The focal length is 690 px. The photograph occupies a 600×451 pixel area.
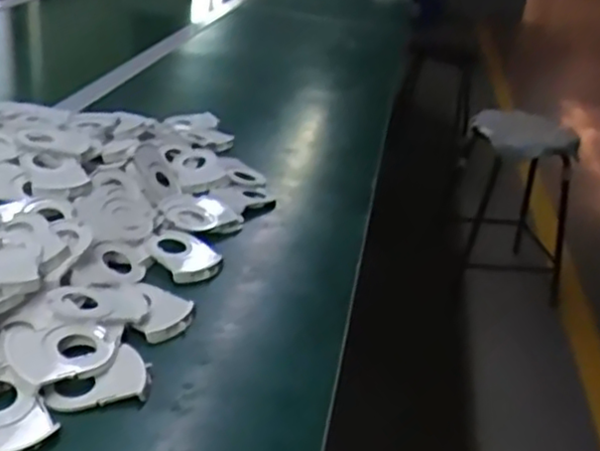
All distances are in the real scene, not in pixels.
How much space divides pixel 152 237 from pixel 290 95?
7.440 ft

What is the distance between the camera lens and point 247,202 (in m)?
0.781

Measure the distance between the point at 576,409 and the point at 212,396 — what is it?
1413 millimetres

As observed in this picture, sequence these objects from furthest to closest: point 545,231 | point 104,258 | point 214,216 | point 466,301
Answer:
point 545,231
point 466,301
point 214,216
point 104,258

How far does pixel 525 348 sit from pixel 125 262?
139.9 centimetres

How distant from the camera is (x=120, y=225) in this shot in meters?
0.664

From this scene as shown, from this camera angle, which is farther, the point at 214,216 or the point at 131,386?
the point at 214,216

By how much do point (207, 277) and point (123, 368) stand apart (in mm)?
151

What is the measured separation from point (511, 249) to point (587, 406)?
769 mm

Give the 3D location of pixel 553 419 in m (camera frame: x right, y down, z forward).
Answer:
(0.610, 0.466, 1.692)

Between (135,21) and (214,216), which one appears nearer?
(214,216)

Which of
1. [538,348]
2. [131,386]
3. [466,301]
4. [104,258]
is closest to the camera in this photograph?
[131,386]

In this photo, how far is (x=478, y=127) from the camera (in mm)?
2033

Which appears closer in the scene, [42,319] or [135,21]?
[42,319]

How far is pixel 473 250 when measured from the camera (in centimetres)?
217.3

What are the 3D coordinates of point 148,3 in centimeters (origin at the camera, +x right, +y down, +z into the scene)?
(-45.6, -66.5, 206.3)

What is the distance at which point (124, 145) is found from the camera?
0.762 m

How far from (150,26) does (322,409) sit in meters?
1.840

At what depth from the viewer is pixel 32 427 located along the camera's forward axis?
453mm

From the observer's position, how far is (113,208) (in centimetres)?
67.5

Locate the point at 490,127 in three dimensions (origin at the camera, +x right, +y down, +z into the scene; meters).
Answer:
(0.530, -0.272, 1.954)

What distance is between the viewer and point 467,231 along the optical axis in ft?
7.428

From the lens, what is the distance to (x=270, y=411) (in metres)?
0.506
